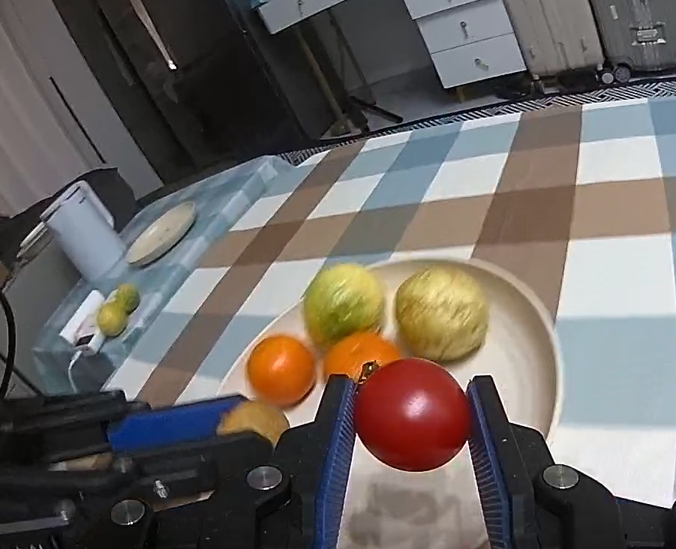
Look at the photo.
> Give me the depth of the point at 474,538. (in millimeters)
approximately 148 millimeters
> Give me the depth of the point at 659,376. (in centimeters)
approximately 17.0 centimeters
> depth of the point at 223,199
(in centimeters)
approximately 102.8 centimeters
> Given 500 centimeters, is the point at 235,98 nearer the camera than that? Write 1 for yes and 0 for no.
1
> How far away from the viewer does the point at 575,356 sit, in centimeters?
approximately 20.5 centimeters
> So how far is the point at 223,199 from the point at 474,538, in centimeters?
approximately 97.3 centimeters
